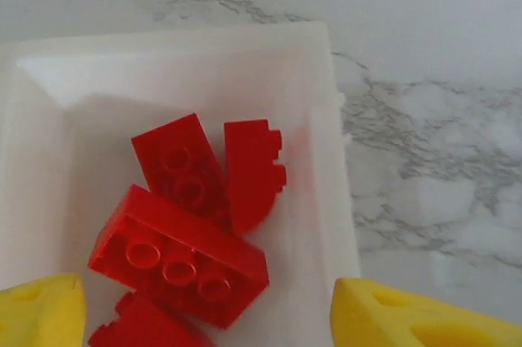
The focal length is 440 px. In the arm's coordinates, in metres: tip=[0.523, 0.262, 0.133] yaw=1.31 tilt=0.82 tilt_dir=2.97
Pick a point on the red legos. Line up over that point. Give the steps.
Red legos: at (180, 256)
Where the gripper would land: (227, 303)
Error right in the image ≈ -0.017 m
Error up in the image ≈ 0.016 m
Image right, in the arm's axes = (cos(yaw), sin(yaw)) = (cos(1.31), sin(1.31)) = (0.258, 0.966)
Image up, in the arm's axes = (-sin(yaw), cos(yaw)) = (-0.966, 0.258)
Move = error right × image right + error up × image up = -0.017 × (0.258, 0.966) + 0.016 × (-0.966, 0.258) = (-0.020, -0.012) m
Goal = tip + move = (0.523, 0.262) + (-0.020, -0.012) = (0.503, 0.250) m
Length of the move = √((-0.020)² + (-0.012)²) = 0.023 m
Lined up to begin with (within 0.02 m)? 0.023 ≥ 0.02, so no
